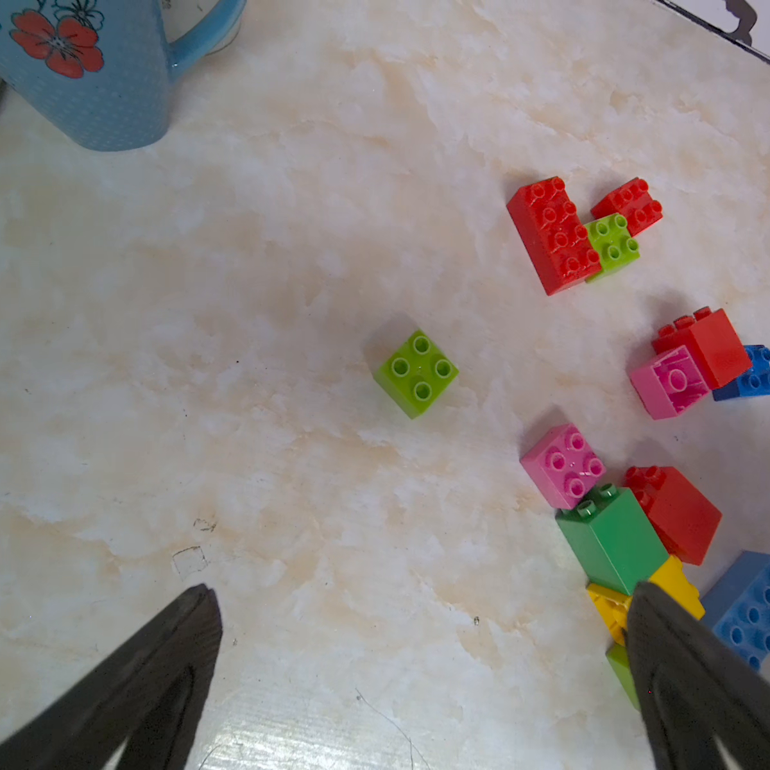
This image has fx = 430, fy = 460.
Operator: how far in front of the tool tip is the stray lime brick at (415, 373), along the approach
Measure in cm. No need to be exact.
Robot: 14 centimeters
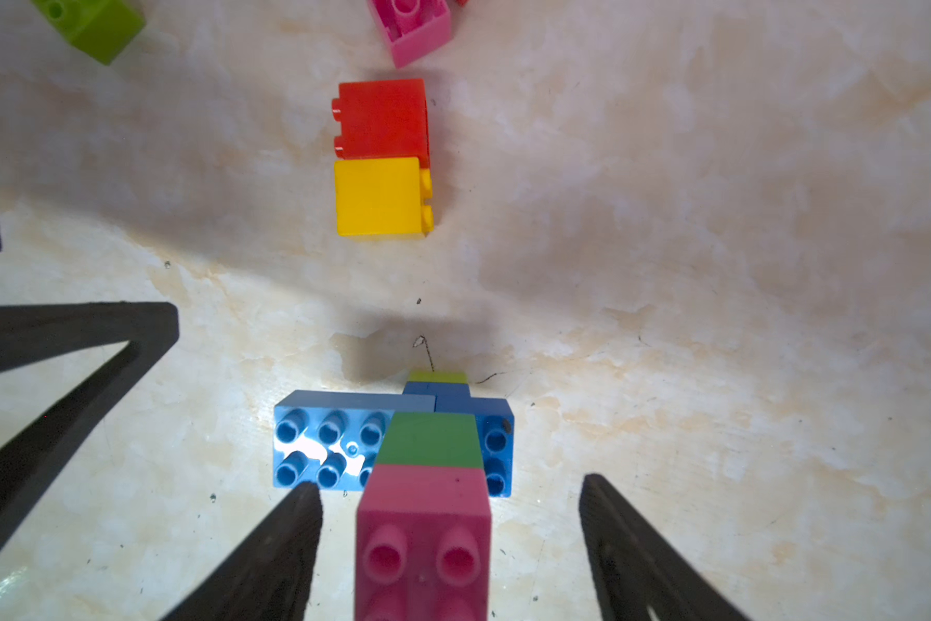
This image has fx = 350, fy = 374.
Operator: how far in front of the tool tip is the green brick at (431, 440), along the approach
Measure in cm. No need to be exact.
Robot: 2 centimeters
